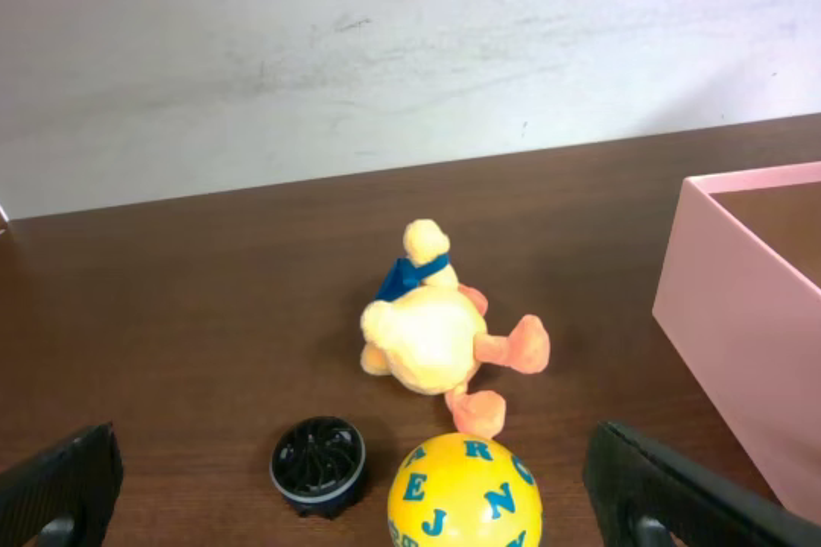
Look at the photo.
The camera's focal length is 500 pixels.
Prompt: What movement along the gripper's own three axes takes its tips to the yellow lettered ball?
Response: It needs 5 centimeters to the right, 10 centimeters down and 7 centimeters forward.

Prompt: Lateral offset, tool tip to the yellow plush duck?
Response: For the yellow plush duck: 4 centimeters to the right.

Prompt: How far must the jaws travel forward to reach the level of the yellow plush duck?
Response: It's 17 centimeters.

